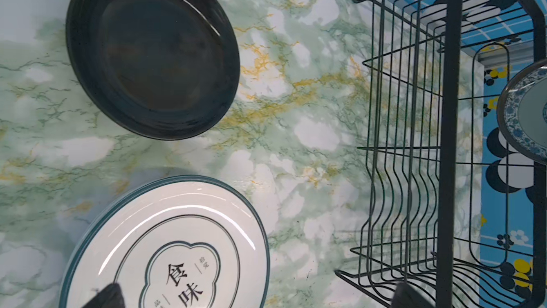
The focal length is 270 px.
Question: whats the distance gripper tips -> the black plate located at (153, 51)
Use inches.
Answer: 9.0

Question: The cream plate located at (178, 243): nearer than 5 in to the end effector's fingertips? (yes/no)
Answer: No.

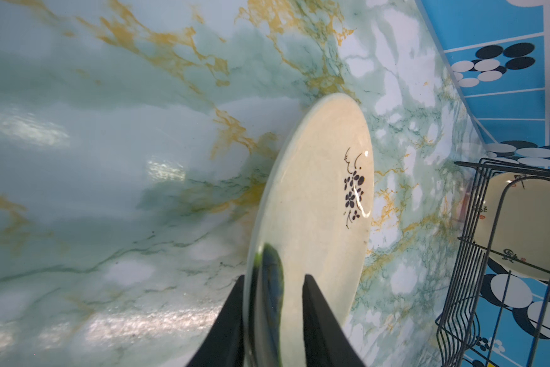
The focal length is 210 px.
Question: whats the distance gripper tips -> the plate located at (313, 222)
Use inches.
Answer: 2.1

